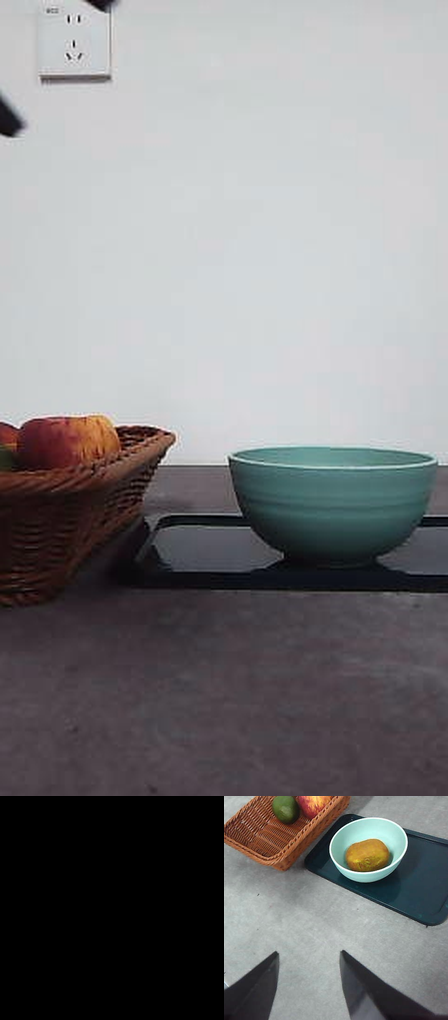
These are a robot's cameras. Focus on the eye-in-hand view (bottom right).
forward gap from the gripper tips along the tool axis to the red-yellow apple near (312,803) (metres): 0.364
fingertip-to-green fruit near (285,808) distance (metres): 0.410
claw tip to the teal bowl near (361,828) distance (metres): 0.318
